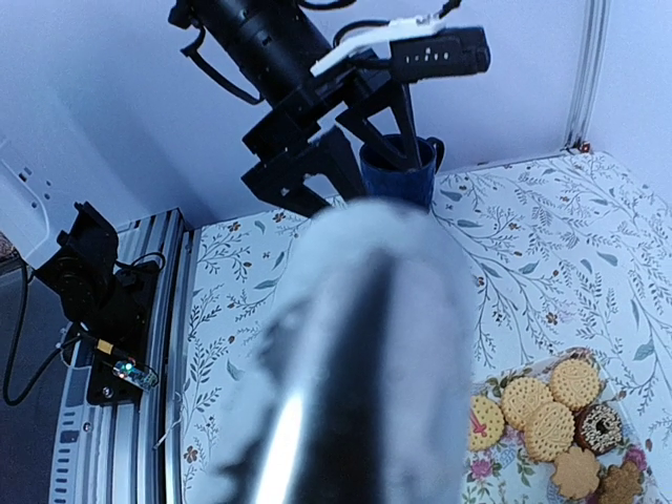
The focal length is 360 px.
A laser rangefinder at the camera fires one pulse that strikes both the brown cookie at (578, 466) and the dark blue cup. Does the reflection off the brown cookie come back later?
no
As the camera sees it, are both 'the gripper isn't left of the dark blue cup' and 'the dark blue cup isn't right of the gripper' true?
no
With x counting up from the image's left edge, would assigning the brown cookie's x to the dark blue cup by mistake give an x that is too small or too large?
too large
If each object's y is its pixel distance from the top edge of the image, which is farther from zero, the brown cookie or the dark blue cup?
the brown cookie
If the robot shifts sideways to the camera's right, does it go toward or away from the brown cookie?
toward
